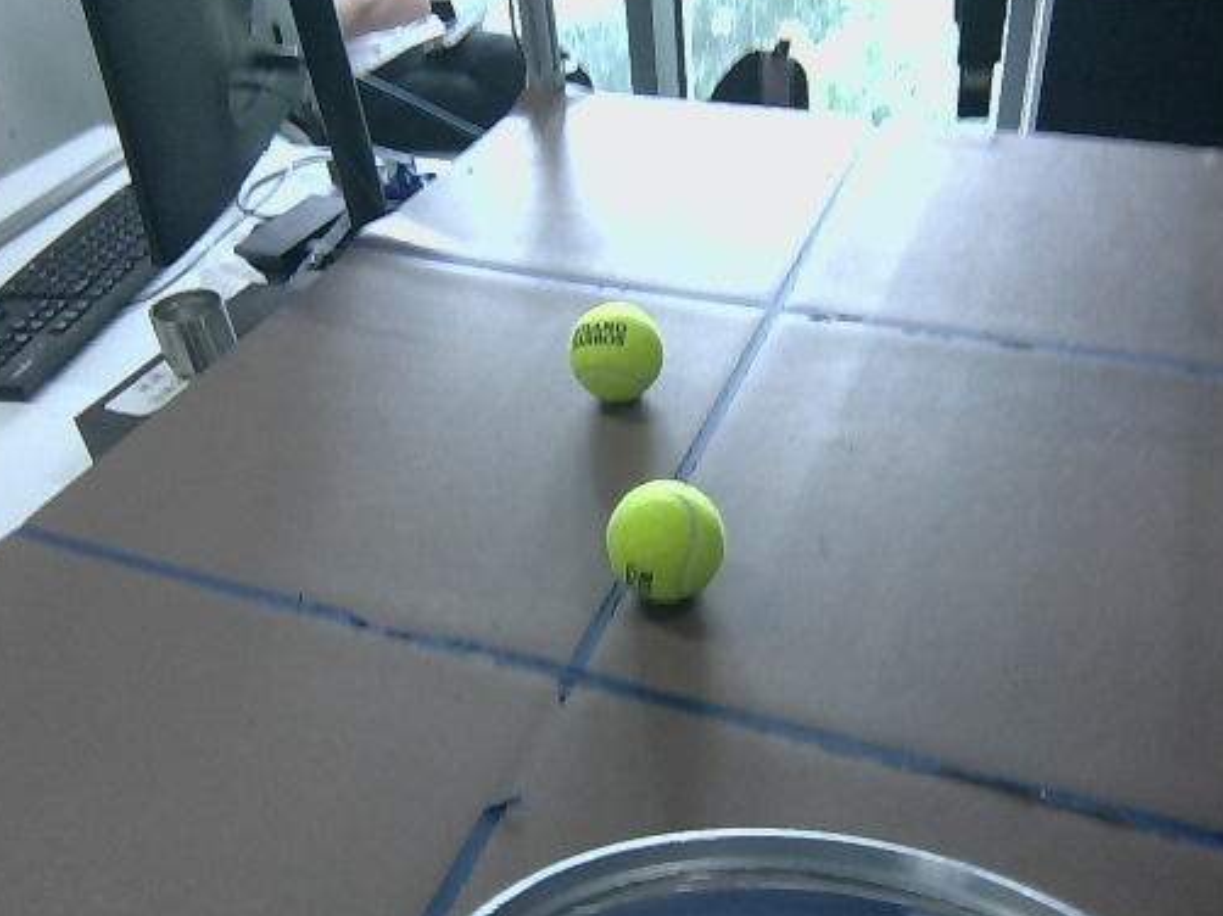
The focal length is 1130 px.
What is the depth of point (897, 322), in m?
0.896
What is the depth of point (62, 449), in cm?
97.4
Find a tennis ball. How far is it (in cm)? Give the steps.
Location: (666, 537)
Opposite edges: (666, 481), (666, 602)
Size in the image = 602 - 481 = 121 px
Physical size: about 6.9 cm
Distance from the camera = focal length * physical size / size in the image = 1130 * 6.9 / 121 = 64.4 cm
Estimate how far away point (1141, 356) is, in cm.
84.2
